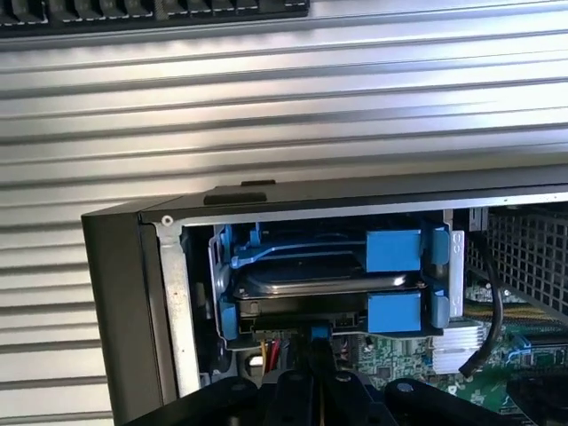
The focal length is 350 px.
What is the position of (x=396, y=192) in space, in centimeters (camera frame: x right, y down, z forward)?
(5.1, -1.1, 15.9)

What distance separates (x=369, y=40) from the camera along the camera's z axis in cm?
30.6

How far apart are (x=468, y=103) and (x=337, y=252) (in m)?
0.218

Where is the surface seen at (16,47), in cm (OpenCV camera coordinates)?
(-23.6, -15.0, 30.6)

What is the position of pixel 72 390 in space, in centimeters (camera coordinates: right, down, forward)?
(-21.7, 17.9, 35.6)

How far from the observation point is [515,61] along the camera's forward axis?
308 mm

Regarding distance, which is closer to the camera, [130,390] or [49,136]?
[130,390]

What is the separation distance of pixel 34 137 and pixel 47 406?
27.4 cm

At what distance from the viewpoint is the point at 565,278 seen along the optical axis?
6.69 inches

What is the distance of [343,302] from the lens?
17.8 cm

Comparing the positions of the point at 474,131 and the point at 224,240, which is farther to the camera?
the point at 474,131

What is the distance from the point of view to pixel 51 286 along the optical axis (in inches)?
13.43

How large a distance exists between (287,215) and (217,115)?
0.196 meters

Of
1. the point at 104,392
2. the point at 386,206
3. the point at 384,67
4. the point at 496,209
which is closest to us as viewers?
the point at 386,206

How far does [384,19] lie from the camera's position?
0.303 metres

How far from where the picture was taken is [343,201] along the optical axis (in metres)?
0.154

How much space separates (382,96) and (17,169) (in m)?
0.344

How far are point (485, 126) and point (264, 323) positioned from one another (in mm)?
277

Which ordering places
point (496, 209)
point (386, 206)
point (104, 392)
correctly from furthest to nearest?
point (104, 392), point (496, 209), point (386, 206)

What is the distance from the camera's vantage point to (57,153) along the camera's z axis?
32.1cm

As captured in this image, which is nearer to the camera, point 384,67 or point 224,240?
point 224,240

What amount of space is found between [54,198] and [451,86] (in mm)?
381

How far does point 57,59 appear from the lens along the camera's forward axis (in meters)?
0.308
